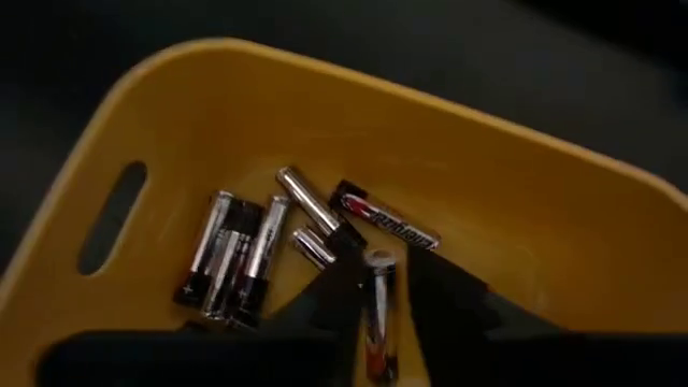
From fingertips to the yellow tray at (516,194), what's the distance (millimeters)? No need to be exact.
49

What's the hand-relative offset to the batteries at (239,256) (millimeters)? No need to be exact. Use signs: + is right and up and forward.
(-52, -13, 21)

Where does the battery at (378,313) lie vertically with respect to the gripper's line of approach, according to the wrist camera (millimeters)? No need to be exact. Use signs: + is up.
-31

Given the gripper's current pointing direction, how far ahead of the fingertips is the battery at (378,313) (millimeters)? No need to be exact.
10

